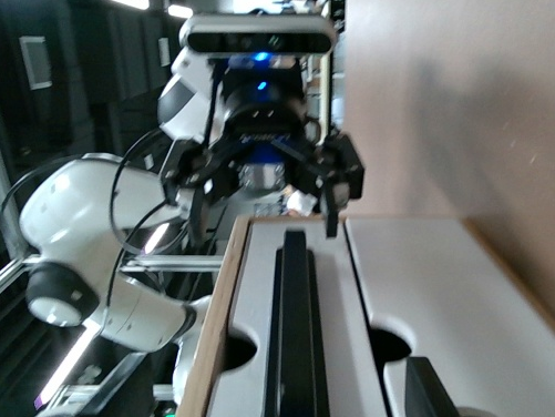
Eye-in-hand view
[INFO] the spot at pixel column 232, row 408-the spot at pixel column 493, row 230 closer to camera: the spot at pixel column 232, row 408
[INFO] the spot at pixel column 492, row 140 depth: 12.9in
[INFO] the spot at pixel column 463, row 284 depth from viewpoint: 10.4in
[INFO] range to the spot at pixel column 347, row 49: 48.6in
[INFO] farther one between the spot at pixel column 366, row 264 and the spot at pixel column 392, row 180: the spot at pixel column 392, row 180
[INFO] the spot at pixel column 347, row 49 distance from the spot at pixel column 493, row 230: 40.6in
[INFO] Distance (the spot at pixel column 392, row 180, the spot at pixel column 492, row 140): 13.6in
